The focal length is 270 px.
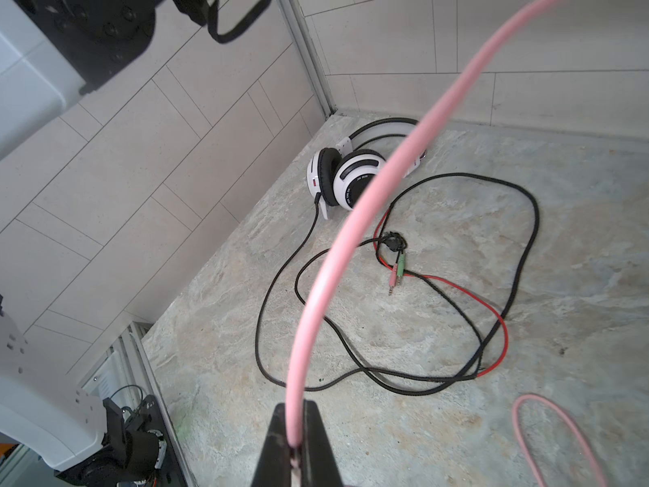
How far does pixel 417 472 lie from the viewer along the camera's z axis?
0.30m

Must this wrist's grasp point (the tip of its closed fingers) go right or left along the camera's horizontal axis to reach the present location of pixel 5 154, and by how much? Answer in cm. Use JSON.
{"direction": "left", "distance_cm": 18.5}

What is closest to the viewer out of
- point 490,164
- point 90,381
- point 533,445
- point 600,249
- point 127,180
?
point 533,445

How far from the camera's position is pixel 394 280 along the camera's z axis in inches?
16.54

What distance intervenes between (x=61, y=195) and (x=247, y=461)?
0.54 metres

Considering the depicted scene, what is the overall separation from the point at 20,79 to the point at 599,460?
1.676 feet

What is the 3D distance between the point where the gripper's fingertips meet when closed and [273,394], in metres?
0.35

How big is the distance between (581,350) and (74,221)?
2.563 feet

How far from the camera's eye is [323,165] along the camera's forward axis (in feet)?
1.59

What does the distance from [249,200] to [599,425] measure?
27.51 inches

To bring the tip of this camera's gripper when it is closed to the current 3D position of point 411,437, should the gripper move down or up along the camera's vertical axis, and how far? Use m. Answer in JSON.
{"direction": "down", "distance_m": 0.153}

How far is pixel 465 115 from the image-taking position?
562 millimetres

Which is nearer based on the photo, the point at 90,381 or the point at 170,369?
the point at 170,369

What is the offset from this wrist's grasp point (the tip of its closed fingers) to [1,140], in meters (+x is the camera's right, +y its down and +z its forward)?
(-0.180, -0.115, 0.057)

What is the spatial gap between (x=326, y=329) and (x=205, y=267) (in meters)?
0.35

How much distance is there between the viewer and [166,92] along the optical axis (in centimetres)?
52.5

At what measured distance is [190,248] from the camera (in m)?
0.66

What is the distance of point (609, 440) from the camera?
26.7 centimetres

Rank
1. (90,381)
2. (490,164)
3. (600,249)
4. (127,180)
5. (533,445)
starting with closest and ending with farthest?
(533,445), (600,249), (490,164), (127,180), (90,381)

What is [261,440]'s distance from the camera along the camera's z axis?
36.9 cm

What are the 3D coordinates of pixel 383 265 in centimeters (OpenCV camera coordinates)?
(9.2, 3.5, 44.8)

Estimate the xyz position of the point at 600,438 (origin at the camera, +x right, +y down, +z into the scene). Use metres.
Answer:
(0.253, 0.168, 0.270)

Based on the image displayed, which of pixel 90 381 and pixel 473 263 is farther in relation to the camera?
pixel 90 381

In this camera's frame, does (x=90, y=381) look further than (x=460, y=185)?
Yes

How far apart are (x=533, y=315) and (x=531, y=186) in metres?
0.18

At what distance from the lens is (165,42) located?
0.50 metres

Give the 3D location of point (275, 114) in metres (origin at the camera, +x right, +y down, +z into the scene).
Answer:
(-0.130, -0.300, 0.699)
